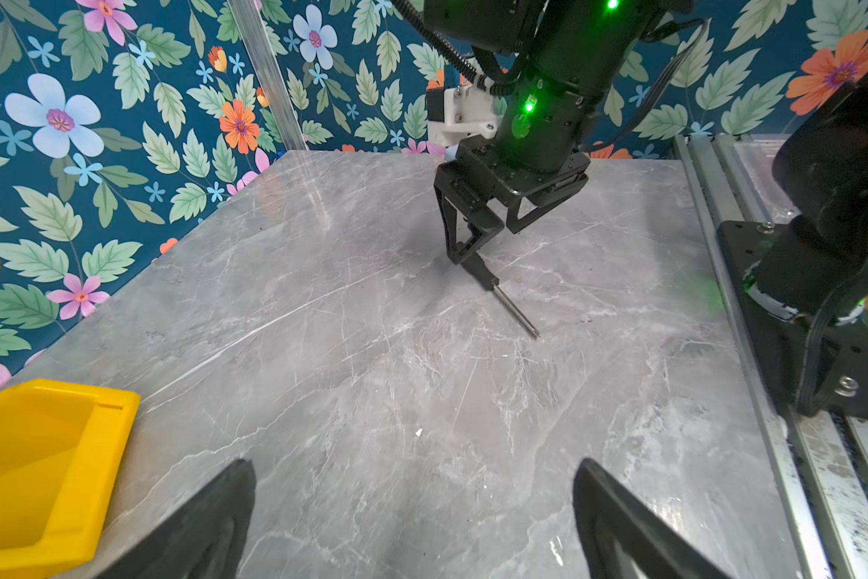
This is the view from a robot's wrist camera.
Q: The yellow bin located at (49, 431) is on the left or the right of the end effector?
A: Easy: left.
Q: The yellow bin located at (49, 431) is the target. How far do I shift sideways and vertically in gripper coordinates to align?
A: It's 12.7 inches left and 5.7 inches down.
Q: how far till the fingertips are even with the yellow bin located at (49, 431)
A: About 5.7 inches along the axis.
